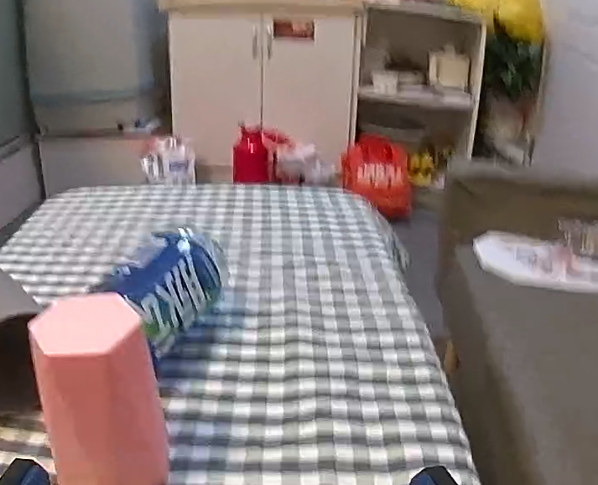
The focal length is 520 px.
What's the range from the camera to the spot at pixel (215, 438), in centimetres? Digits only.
27.6
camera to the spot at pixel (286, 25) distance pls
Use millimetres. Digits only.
1804
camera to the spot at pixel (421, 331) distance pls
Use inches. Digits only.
15.2
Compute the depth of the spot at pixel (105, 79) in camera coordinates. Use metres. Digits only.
1.829
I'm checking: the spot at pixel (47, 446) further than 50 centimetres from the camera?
No
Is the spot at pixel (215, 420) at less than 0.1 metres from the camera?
No
